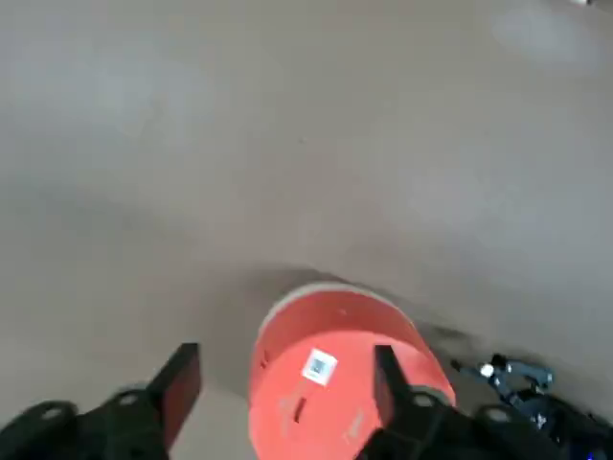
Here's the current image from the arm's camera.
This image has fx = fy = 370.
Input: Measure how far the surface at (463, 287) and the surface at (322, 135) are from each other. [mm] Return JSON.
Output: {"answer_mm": 272}
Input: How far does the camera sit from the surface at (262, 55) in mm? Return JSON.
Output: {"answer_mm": 437}
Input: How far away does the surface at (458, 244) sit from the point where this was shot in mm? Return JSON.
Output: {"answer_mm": 483}
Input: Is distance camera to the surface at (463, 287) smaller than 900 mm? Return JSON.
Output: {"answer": true}
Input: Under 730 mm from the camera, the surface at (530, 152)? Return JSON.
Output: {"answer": true}
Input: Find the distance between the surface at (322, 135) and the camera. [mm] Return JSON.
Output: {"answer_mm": 455}
